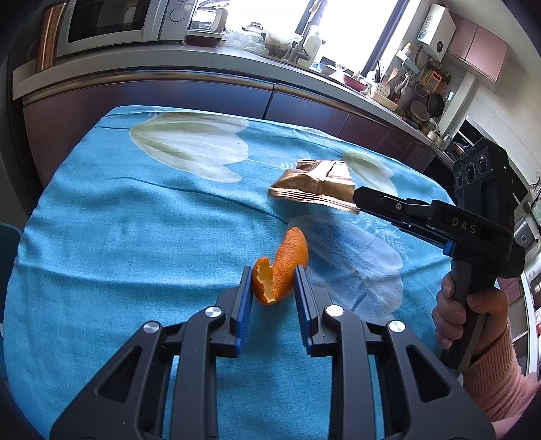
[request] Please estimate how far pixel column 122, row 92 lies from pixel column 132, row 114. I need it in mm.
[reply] 218 mm
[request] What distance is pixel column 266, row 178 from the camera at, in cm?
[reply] 22.3 cm
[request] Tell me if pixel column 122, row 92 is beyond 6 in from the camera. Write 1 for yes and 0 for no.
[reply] 1
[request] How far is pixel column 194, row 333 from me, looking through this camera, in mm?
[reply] 64 mm
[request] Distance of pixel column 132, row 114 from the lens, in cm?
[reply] 22.0 cm
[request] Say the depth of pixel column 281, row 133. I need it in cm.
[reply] 29.3 cm
